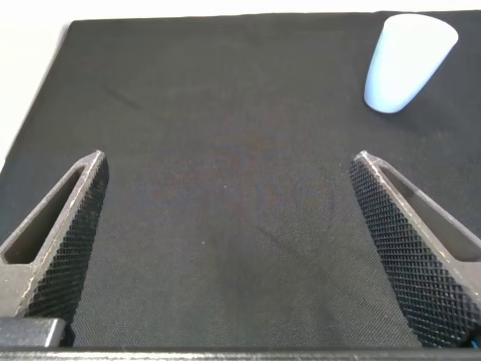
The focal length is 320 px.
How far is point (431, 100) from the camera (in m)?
0.447
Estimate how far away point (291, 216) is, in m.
0.339
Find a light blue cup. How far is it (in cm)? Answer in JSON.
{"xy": [413, 51], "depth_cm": 35.5}
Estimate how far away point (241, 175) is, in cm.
37.2
